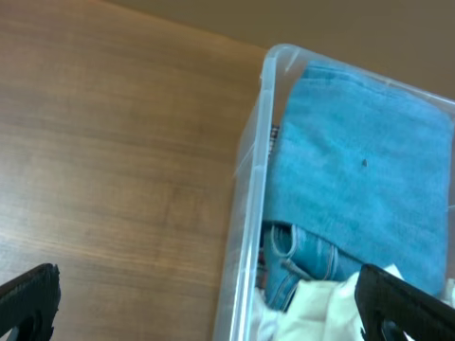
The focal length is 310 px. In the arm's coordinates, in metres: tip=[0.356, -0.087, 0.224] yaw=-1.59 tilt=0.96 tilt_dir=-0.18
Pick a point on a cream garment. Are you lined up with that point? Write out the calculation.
Cream garment: pixel (322, 303)
Where the gripper would land if lowered vertically: (153, 315)
Gap right in the image ≈ 0.116 m
Gap up in the image ≈ 0.005 m
Image right, in the arm's axes = (cos(yaw), sin(yaw)) = (cos(-1.59), sin(-1.59)) = (-0.019, -1.000)
Image up, in the arm's axes = (-sin(yaw), cos(yaw)) = (1.000, -0.019)
Move = gap right · image right + gap up · image up = 0.116 · (-0.019, -1.000) + 0.005 · (1.000, -0.019) = (0.003, -0.116) m
New position = tip + move = (0.356, -0.087) + (0.003, -0.116) = (0.359, -0.203) m
Distance to move = √(0.003² + (-0.116)²) = 0.116 m
Lined up (within 0.02 m)? 0.116 ≥ 0.02, so no
